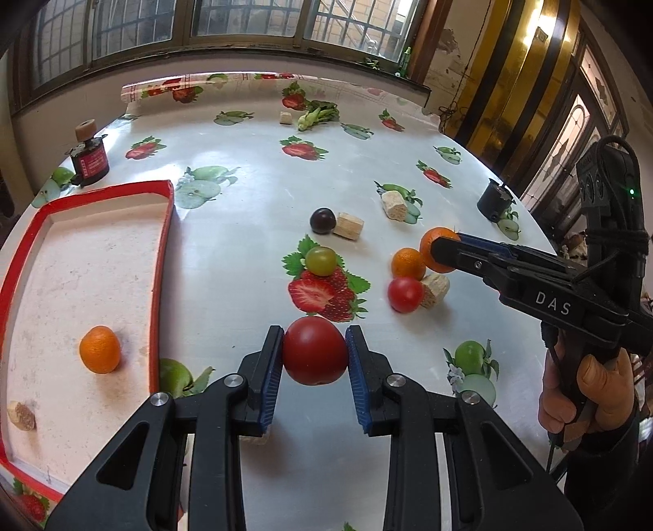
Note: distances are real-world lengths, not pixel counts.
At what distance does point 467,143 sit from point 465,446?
64.09 inches

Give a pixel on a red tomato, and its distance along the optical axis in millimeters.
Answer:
[315,351], 104 millimeters

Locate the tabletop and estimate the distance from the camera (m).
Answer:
[253, 172], 0.307 m

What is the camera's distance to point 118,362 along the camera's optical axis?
4.94 inches

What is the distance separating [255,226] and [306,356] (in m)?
0.172

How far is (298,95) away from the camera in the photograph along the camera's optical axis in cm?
50.9

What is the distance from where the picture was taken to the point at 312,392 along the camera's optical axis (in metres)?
0.160

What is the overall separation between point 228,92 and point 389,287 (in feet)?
1.816

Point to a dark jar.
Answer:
[91, 159]

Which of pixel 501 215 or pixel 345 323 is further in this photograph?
pixel 501 215

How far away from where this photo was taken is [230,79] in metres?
0.393

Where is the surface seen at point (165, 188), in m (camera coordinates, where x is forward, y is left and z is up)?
(0.225, 0.158, 0.084)

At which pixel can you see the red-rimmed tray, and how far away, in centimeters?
[158, 260], 16.6 centimeters

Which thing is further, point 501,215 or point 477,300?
point 501,215

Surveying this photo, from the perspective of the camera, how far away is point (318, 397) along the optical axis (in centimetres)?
15.8

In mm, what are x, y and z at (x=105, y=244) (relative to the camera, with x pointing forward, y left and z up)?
(190, 213, 25)

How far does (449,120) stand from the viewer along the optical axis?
120.1cm

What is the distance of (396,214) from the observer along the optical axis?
0.967 feet

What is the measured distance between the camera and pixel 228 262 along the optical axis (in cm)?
21.3

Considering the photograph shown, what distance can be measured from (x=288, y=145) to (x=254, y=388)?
383mm

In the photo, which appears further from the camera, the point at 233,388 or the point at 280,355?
the point at 280,355
